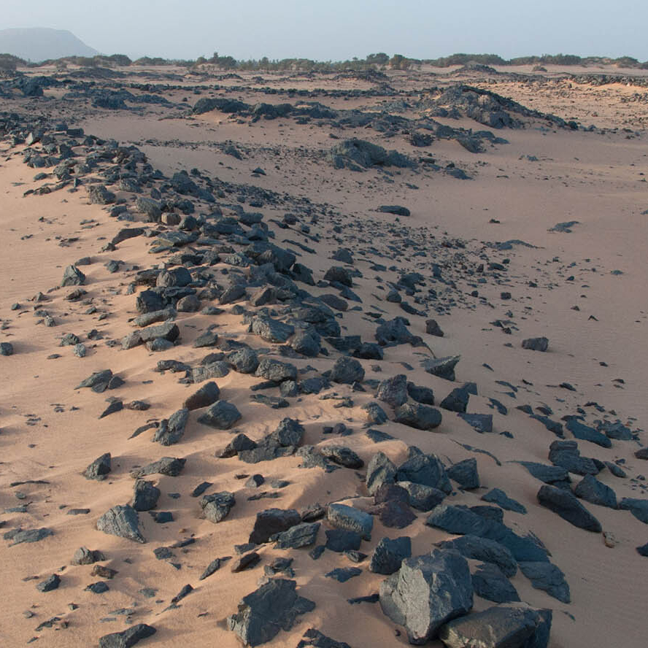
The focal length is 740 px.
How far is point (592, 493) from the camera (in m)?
4.820
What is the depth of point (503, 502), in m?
4.316
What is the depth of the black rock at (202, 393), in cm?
508.2
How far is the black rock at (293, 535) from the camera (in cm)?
356.8
